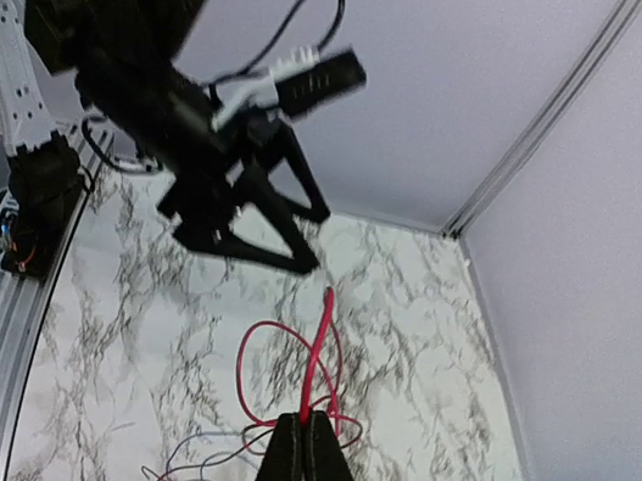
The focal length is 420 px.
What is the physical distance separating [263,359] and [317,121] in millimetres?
396

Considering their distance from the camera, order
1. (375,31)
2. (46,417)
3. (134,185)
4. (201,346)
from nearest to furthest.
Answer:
(46,417)
(201,346)
(375,31)
(134,185)

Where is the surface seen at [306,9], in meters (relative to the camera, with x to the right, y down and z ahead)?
(-0.018, -0.328, 0.536)

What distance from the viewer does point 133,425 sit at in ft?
1.34

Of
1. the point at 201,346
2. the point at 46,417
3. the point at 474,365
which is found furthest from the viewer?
the point at 474,365

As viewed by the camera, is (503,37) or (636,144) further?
(503,37)

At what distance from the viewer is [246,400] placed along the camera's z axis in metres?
0.48

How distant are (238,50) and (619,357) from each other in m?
0.72

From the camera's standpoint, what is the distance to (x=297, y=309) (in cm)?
60.0

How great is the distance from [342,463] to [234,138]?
0.689 feet

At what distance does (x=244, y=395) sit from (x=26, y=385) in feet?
0.86

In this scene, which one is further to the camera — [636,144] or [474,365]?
[474,365]

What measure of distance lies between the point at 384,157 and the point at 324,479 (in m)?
0.73

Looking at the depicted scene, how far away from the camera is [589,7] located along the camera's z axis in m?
0.53

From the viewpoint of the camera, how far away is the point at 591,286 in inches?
22.11

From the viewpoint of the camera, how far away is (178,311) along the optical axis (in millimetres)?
522

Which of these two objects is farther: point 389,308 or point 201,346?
point 389,308

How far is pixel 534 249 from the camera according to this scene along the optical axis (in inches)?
27.24

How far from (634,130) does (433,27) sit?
0.36 metres

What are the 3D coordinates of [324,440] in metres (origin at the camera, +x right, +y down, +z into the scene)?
(0.001, 0.041, 0.080)

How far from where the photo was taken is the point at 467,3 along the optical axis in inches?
21.10

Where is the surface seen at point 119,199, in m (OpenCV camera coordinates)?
(-0.307, -0.061, 0.592)

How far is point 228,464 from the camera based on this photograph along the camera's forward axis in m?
0.42
